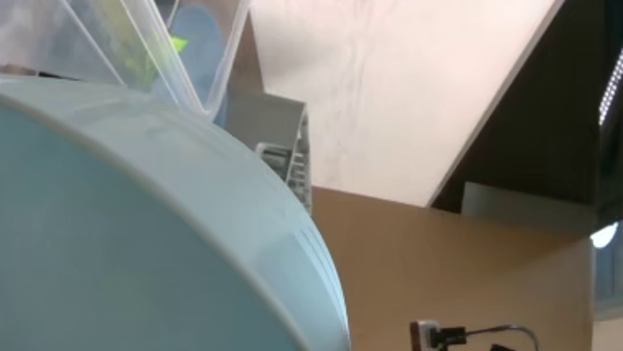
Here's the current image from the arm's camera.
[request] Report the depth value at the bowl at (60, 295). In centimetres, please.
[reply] approximately 13.9 cm
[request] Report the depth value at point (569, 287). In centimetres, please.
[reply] approximately 118.9 cm
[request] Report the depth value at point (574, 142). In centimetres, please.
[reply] approximately 215.5 cm
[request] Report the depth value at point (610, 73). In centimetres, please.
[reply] approximately 226.8 cm
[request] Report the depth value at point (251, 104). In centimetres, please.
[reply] approximately 64.9 cm
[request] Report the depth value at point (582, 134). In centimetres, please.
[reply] approximately 217.0 cm
